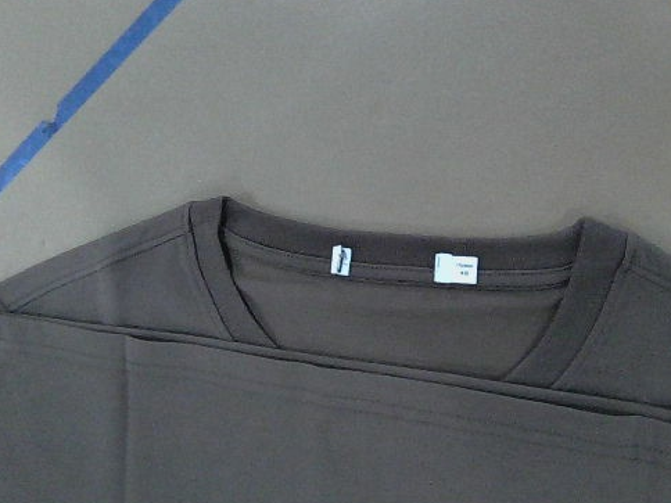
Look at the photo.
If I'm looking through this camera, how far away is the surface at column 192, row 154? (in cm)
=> 31.7 cm.
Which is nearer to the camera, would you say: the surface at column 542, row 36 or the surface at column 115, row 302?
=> The surface at column 542, row 36.
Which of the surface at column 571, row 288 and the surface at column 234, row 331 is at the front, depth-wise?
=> The surface at column 571, row 288.
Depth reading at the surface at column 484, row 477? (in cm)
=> 29.8 cm.
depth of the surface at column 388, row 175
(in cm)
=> 29.2 cm.
